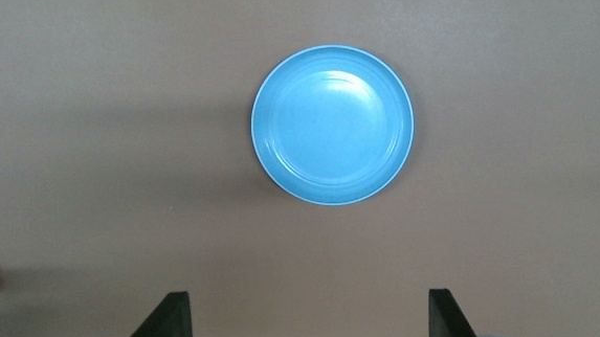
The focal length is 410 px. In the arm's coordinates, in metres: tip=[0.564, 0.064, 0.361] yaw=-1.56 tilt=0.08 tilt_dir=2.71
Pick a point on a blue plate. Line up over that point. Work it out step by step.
Blue plate: at (332, 127)
Spot straight below the gripper: (336, 142)
Gap right in the image ≈ -0.004 m
Gap up in the image ≈ 0.019 m
Image right, in the arm's axes = (cos(yaw), sin(yaw)) = (cos(-1.56), sin(-1.56)) = (0.011, -1.000)
Image up, in the arm's axes = (-sin(yaw), cos(yaw)) = (1.000, 0.011)
Move = gap right × image right + gap up × image up = -0.004 × (0.011, -1.000) + 0.019 × (1.000, 0.011) = (0.019, 0.004) m
Target = tip + move = (0.564, 0.064) + (0.019, 0.004) = (0.583, 0.068) m
Distance to move = √(0.019² + 0.004²) = 0.019 m
Lined up to begin with (within 0.02 m)? 0.019 < 0.02, so yes
